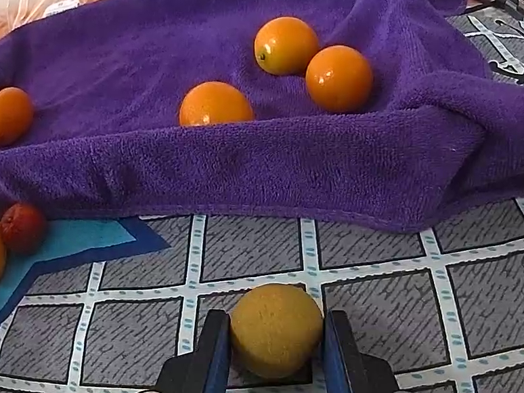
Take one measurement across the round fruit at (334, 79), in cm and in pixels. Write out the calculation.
True size ≈ 3.0 cm
Opposite edges: (305, 79), (372, 79)
Size in pixels = 372 − 305 = 67 px
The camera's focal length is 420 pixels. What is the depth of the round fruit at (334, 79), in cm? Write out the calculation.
Distance = focal length × true size ÷ size in pixels = 420 × 3.0 ÷ 67 = 18.8 cm
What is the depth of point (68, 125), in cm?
22.5
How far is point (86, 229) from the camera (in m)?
0.17
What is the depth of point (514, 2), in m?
0.26
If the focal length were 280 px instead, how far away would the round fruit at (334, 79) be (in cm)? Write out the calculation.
Distance = focal length × true size ÷ size in pixels = 280 × 3.0 ÷ 67 = 12.5 cm
